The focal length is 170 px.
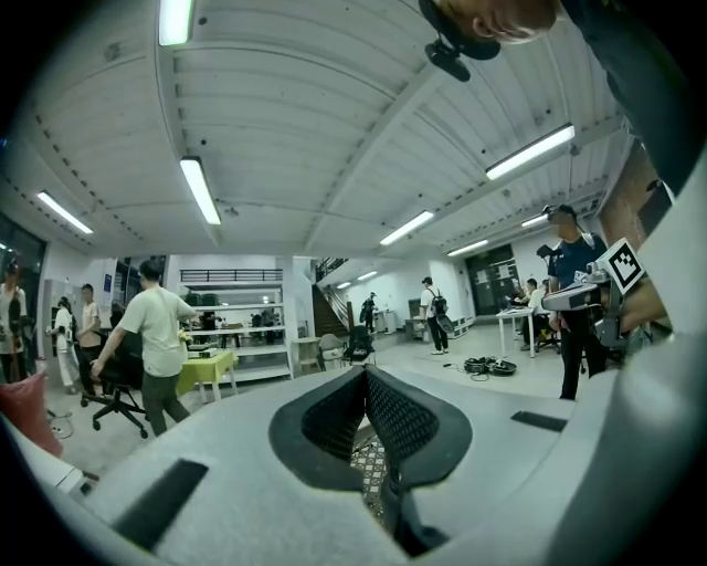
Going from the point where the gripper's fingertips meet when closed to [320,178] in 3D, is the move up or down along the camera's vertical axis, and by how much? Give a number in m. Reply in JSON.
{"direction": "up", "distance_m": 1.410}

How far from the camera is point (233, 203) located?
6.278ft

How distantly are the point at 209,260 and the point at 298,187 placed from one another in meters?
7.258

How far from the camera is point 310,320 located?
17.630 ft

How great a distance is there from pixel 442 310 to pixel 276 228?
373.5cm

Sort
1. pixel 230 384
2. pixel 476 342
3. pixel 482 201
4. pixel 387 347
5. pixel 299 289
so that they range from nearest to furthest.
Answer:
pixel 230 384
pixel 482 201
pixel 476 342
pixel 387 347
pixel 299 289

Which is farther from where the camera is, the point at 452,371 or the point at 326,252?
the point at 326,252

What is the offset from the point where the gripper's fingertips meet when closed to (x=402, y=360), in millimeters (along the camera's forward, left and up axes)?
(3093, -896, -1537)

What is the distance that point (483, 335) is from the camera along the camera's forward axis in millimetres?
3832

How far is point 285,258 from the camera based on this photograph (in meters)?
3.494

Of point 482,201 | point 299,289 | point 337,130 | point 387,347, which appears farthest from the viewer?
point 299,289

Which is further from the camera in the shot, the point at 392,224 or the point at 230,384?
the point at 392,224

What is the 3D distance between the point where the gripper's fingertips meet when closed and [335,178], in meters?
2.356

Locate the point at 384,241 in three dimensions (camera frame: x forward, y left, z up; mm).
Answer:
(3121, -504, 805)

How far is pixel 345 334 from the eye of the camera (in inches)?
238.56

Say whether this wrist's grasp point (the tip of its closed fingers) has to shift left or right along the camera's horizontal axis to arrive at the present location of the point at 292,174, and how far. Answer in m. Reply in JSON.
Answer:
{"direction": "left", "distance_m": 0.820}

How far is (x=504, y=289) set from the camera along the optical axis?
15.772 ft

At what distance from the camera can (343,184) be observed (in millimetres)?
1884

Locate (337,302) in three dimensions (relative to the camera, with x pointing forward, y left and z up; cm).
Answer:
(588.6, 74.9, -66.8)

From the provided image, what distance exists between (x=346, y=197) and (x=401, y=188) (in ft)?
2.765

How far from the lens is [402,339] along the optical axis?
473.5cm

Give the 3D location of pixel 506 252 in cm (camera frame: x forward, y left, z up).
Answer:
(467.3, -515.0, 108.3)

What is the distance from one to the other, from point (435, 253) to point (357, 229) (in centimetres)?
272.5

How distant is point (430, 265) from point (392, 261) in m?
1.339

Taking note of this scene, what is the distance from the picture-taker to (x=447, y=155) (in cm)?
164.2

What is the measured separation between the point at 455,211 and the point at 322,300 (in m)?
4.989
